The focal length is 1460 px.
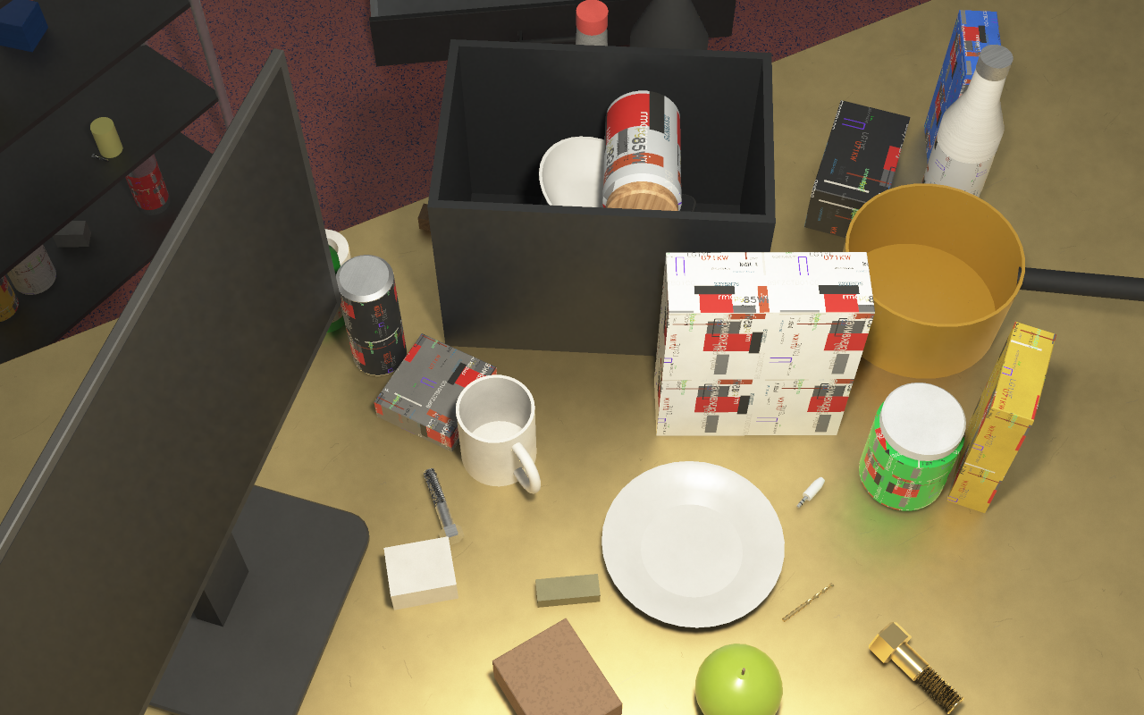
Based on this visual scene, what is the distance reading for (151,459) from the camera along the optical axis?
3.360 feet

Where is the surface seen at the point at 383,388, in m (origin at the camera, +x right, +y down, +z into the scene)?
(-0.179, 0.029, 1.390)

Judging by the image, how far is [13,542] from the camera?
2.842ft

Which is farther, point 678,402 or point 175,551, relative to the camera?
point 678,402

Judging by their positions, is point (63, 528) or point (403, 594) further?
point (403, 594)

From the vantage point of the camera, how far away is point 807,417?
136.8 cm

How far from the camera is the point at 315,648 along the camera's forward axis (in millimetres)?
1270

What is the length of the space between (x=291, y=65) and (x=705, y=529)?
1804mm

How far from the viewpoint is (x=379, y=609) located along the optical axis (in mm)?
1301

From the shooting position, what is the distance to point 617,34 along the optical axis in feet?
9.28

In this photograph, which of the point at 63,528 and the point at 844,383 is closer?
the point at 63,528

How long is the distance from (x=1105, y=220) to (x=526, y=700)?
0.80m

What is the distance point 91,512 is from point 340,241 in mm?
589

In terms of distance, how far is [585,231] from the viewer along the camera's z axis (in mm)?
1282

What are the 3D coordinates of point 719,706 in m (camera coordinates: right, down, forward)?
(0.121, 0.285, 1.197)

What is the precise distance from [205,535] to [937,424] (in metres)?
0.63

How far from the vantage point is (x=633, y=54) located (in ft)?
4.48
